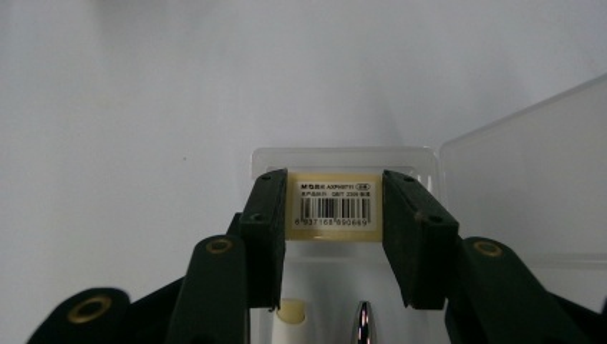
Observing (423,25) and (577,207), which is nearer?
(577,207)

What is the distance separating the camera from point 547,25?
153 millimetres

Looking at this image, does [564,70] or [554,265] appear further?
[564,70]

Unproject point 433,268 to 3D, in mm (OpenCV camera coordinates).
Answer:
(28, 21, 66)

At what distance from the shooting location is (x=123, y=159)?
15.0 centimetres

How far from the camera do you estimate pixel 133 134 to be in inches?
6.03

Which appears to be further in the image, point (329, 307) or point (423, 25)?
point (423, 25)

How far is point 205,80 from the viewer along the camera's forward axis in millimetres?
158

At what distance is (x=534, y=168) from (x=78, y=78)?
0.749ft

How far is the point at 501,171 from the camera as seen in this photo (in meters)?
0.136

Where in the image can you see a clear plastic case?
(342, 162)

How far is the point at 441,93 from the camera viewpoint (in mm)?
147

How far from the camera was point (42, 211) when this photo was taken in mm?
146

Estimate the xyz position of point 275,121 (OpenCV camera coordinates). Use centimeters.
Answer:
(-1.3, -2.4, 15.0)

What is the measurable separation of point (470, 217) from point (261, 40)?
13.1 centimetres

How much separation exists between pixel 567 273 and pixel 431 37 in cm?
12.0

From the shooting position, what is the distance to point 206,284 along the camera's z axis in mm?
53

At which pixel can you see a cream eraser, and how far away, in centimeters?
(334, 209), 8.8 centimeters

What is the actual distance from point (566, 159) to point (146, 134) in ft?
0.634
